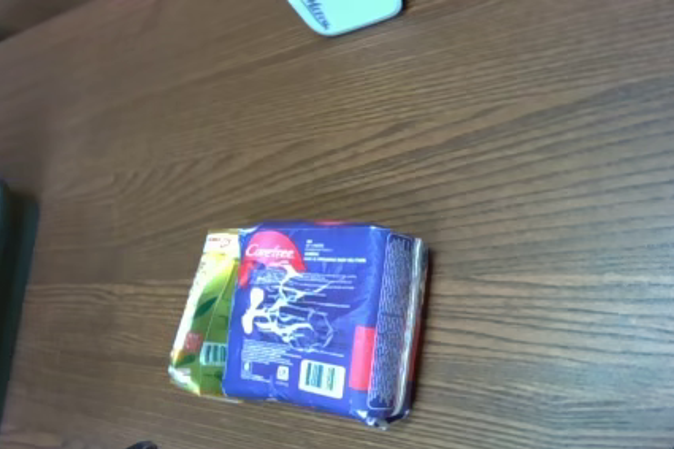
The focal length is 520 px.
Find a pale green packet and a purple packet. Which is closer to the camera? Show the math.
Pale green packet: pixel (199, 356), depth ≈ 37.3 cm
Purple packet: pixel (332, 276), depth ≈ 32.5 cm
Compare the depths: 32.5 < 37.3
Answer: purple packet
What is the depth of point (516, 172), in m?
0.341
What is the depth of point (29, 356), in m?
0.588
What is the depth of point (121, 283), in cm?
52.8
